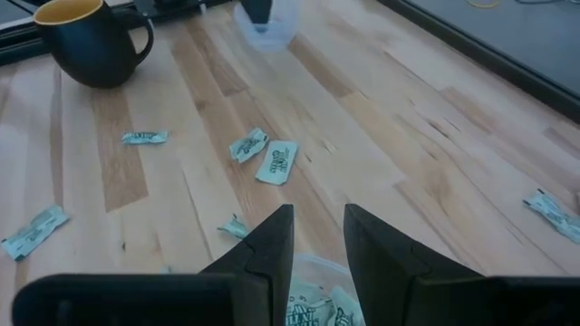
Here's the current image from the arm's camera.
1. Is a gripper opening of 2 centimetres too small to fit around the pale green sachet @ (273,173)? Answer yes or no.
yes
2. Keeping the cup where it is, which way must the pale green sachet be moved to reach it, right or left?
left
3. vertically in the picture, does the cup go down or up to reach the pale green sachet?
down
